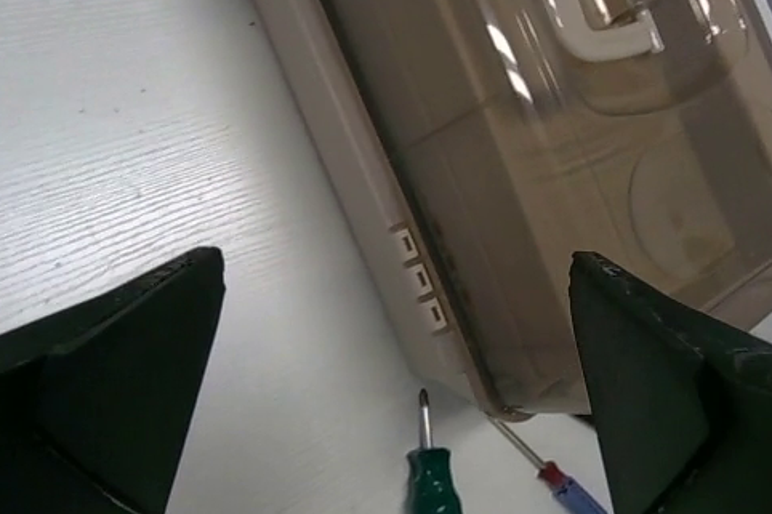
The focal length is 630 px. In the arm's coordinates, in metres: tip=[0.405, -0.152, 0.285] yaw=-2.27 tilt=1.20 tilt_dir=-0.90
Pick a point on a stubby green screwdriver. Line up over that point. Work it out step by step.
Stubby green screwdriver: at (433, 500)
Spot straight below the gripper: (208, 324)
Error right in the image ≈ 0.144 m
Error up in the image ≈ -0.108 m
Image right, in the arm's axes = (cos(yaw), sin(yaw)) = (cos(-2.27), sin(-2.27)) = (-0.644, -0.765)
Image up, in the arm's axes = (-sin(yaw), cos(yaw)) = (0.765, -0.644)
Move = error right · image right + error up · image up = 0.144 · (-0.644, -0.765) + (-0.108) · (0.765, -0.644) = (-0.175, -0.041) m
Target = tip + move = (0.405, -0.152) + (-0.175, -0.041) = (0.230, -0.193) m
Distance to move = √((-0.175)² + (-0.041)²) = 0.180 m
Lined up to begin with (within 0.02 m)? 0.180 ≥ 0.02, so no
